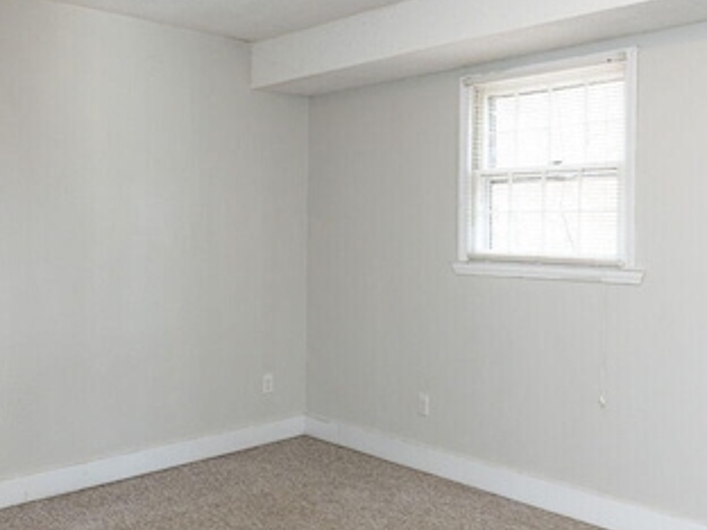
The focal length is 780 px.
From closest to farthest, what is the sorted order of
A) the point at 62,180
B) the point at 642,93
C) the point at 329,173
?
1. the point at 642,93
2. the point at 62,180
3. the point at 329,173

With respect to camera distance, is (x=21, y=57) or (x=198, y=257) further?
(x=198, y=257)

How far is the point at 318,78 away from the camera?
4648 mm

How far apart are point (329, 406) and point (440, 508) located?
56.5 inches

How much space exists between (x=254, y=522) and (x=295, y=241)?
2.06 m

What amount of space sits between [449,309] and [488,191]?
0.71m

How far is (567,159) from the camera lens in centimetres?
393

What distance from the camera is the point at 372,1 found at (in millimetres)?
3999

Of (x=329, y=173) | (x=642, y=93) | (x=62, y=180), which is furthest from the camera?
(x=329, y=173)

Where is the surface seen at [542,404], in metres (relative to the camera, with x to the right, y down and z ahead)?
(0.98, 0.72, 4.04)

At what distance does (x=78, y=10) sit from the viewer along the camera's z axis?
13.9ft

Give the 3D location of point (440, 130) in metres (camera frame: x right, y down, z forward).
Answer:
(0.51, -0.79, 4.50)

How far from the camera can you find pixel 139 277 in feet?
15.0

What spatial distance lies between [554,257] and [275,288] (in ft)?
6.57

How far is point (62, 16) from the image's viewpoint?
164 inches

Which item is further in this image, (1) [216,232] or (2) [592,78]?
(1) [216,232]

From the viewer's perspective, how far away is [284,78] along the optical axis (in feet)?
15.6

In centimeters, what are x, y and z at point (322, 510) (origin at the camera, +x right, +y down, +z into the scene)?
(-15, 124, 400)

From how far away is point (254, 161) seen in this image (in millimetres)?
5073

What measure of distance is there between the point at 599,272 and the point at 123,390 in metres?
2.70

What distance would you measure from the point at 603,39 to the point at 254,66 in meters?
2.25

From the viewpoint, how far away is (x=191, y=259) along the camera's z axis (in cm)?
478

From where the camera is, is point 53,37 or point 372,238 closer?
point 53,37
